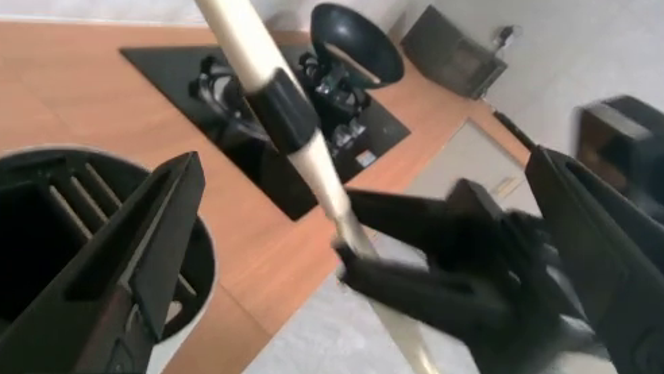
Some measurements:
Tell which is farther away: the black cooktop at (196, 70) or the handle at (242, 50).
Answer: black cooktop
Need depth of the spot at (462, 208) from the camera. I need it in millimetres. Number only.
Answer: 223
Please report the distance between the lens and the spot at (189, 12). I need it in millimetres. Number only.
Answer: 852
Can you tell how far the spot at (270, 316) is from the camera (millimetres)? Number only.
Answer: 506
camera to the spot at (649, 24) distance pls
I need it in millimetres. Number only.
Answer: 1676
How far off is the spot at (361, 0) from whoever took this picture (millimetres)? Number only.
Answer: 1357
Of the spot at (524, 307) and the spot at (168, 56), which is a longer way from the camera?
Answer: spot at (168, 56)
